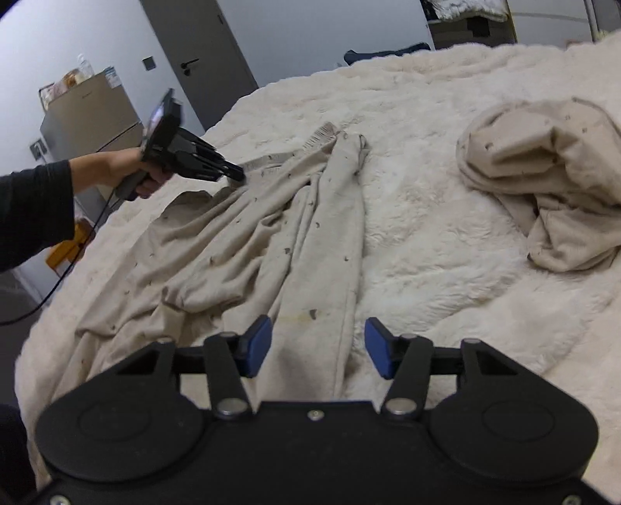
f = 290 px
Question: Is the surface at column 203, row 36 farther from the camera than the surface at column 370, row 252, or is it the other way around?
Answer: the surface at column 203, row 36

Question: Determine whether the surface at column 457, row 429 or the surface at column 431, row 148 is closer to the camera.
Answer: the surface at column 457, row 429

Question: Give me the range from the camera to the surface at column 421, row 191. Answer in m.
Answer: 0.35 m

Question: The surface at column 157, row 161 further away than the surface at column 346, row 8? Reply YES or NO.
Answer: NO

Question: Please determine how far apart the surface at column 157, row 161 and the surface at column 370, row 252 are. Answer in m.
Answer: 0.33 m

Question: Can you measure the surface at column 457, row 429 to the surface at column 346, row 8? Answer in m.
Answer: 2.51 m

